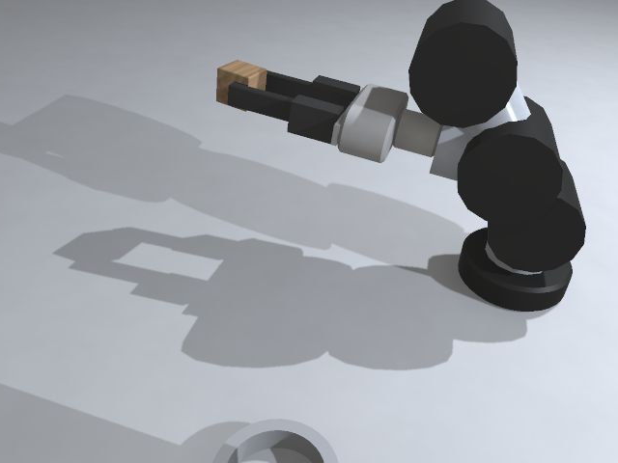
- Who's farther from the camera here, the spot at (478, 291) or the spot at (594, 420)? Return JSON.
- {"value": "spot at (478, 291)"}
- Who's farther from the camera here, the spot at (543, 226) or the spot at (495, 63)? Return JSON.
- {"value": "spot at (543, 226)"}
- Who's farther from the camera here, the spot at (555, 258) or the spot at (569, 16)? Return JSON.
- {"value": "spot at (569, 16)"}
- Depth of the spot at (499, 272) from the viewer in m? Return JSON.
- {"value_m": 0.606}
